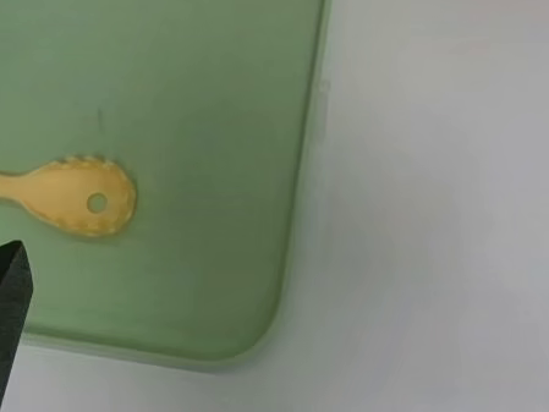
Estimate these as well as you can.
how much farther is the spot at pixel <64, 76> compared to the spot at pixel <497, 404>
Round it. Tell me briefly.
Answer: Roughly 7 centimeters farther from the camera.
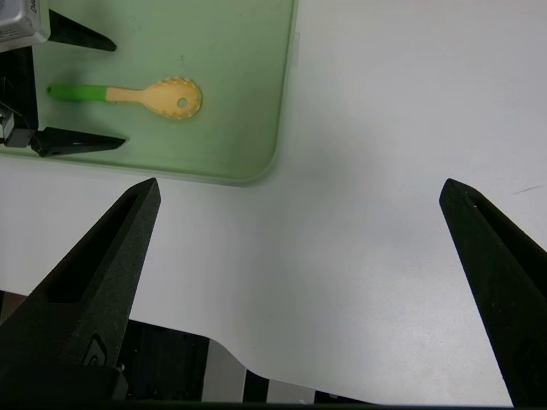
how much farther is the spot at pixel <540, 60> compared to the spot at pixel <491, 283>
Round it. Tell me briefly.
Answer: Roughly 21 centimeters farther from the camera.
